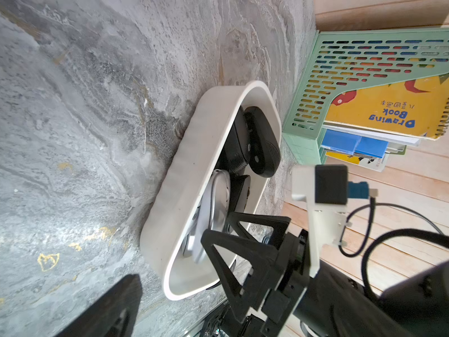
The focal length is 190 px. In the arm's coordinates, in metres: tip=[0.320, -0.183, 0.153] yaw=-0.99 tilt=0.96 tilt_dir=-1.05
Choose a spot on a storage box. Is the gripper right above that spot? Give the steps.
Storage box: pixel (186, 181)
Going straight down, the gripper lands at: (99, 186)
Error right in the image ~ 0.056 m
Error up in the image ~ -0.008 m (measured parallel to the ground, though from here the point appears above the landing spot)
Image right, in the arm's axes = (cos(yaw), sin(yaw)) = (cos(-0.99), sin(-0.99)) = (0.549, -0.836)
Image up, in the arm's axes = (-sin(yaw), cos(yaw)) = (0.836, 0.549)
Move = error right * image right + error up * image up = 0.056 * (0.549, -0.836) + (-0.008) * (0.836, 0.549) = (0.024, -0.051) m
Goal = tip + move = (0.320, -0.183) + (0.024, -0.051) = (0.344, -0.234) m
Distance to move = sqrt(0.024**2 + (-0.051)**2) = 0.056 m
Lined up (within 0.02 m)? 0.056 >= 0.02, so no
